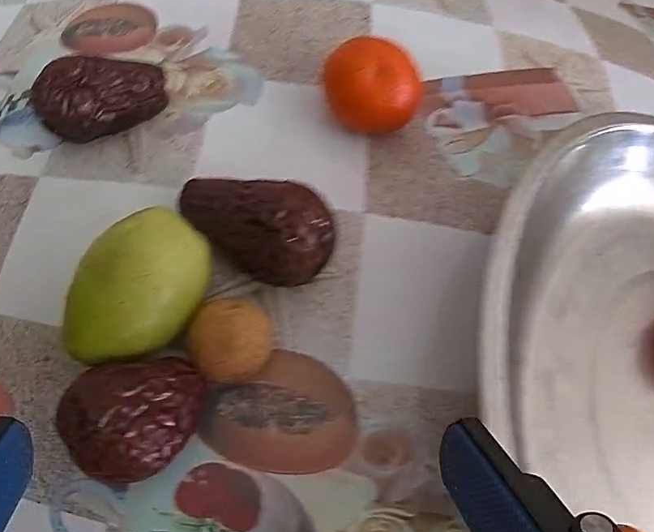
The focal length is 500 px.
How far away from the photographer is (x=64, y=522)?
4.91 inches

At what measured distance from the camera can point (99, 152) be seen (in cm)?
18.5

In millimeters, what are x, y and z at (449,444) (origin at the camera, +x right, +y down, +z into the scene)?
(30, 42, 112)

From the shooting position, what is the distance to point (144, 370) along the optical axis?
0.127 metres

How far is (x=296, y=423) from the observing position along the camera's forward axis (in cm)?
15.0

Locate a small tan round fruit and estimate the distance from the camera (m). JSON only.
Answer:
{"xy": [228, 341], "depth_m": 0.137}

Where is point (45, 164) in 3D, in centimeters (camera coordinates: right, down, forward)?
(-11.5, -4.4, 18.1)

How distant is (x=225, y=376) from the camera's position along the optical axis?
5.44 inches

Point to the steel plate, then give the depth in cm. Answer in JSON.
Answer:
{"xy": [560, 226], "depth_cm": 18.1}

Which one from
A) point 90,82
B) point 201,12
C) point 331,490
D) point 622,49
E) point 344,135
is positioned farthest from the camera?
point 622,49

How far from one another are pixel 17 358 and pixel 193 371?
0.069 meters

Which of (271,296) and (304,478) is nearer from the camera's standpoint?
(304,478)

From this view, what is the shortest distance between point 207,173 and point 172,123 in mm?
31

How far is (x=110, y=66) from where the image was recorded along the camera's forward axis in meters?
0.172

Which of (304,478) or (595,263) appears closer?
(304,478)

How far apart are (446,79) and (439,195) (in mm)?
63

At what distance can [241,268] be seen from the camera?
157 millimetres

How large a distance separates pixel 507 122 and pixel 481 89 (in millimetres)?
20

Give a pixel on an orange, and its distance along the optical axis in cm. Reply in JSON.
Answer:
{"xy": [371, 83], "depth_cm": 17.4}

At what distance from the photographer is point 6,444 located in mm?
83
